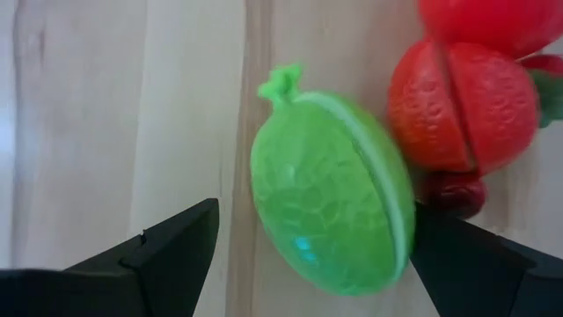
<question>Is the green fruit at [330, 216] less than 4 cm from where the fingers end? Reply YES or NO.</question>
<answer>YES</answer>
